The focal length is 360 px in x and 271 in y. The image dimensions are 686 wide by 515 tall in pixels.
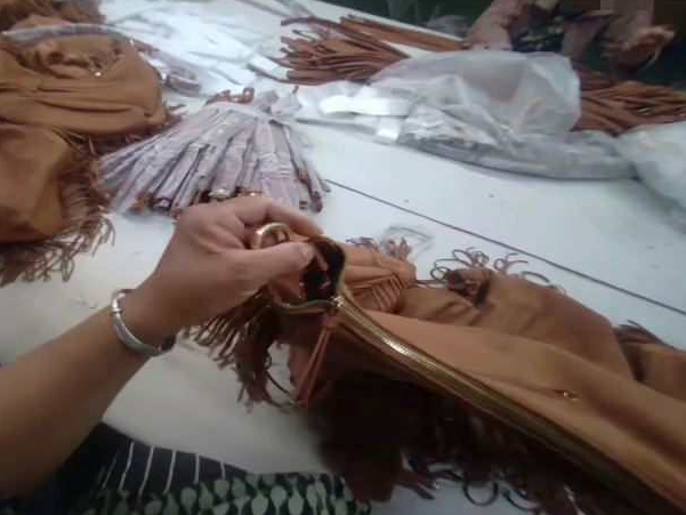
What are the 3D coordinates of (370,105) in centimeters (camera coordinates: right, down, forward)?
(6.5, -51.9, 95.0)

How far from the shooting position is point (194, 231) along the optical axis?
0.18m

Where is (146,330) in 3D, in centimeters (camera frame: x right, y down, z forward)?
(-11.0, 5.6, 18.7)

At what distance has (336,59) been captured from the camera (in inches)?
37.76

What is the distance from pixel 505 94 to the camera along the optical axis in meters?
0.87

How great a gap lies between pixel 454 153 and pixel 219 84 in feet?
2.00

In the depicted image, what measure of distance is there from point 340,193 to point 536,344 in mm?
447

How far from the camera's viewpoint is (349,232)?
68.5cm

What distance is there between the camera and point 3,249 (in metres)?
0.48

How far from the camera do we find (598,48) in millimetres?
1397

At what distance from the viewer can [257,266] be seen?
0.621ft

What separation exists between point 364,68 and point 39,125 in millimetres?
811

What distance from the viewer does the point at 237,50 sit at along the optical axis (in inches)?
35.21

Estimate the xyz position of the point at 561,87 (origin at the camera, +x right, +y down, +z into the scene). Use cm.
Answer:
(43.2, -46.6, 85.3)

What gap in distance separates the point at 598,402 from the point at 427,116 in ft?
2.72

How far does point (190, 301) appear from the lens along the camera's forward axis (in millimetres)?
181
